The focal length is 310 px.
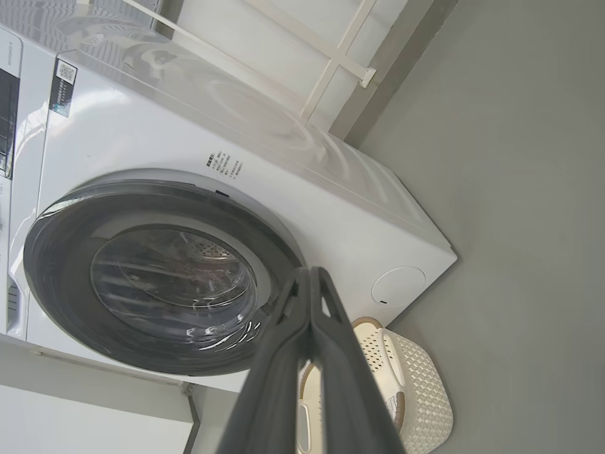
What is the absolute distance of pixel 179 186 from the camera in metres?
0.365

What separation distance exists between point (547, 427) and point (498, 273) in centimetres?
21.0

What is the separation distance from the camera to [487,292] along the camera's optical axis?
0.494m

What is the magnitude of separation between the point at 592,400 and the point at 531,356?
7.8 centimetres

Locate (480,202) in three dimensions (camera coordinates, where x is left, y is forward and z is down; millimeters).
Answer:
(-325, 569, -45)

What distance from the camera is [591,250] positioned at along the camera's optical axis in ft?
1.259

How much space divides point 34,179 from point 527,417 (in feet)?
2.261

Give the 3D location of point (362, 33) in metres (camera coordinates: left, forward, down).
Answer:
(-0.190, 0.975, -0.616)

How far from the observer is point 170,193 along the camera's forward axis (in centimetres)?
35.9

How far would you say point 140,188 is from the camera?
1.156ft

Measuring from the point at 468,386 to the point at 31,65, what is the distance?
2.260 feet

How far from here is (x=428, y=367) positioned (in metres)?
0.459

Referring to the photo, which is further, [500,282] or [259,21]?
[259,21]

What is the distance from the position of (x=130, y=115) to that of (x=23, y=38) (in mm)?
121

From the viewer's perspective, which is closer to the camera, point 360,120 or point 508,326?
point 508,326

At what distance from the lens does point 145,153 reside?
1.216 feet

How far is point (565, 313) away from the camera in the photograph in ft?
1.268

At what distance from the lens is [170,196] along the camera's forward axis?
35.9 cm

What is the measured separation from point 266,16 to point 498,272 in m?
0.933

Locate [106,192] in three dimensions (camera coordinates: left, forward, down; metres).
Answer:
(0.227, 0.352, -0.041)
